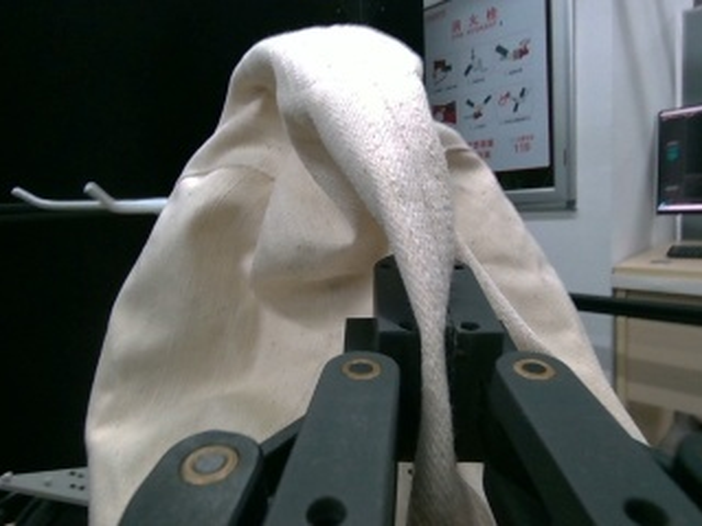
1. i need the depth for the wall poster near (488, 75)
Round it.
1.4 m
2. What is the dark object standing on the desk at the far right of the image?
It is a computer monitor.
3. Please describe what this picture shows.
A dark robotic gripper is positioned at a draped, cream-coloured fabric item in an indoor room, with a sign and a desk visible in the background.
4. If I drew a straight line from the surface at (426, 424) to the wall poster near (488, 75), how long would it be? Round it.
1.6 m
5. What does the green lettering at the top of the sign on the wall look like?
The lettering at the top of the sign is red, not green, and includes large Chinese characters.
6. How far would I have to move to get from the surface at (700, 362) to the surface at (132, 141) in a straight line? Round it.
1.6 m
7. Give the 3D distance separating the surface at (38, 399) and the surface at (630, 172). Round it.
1.6 m
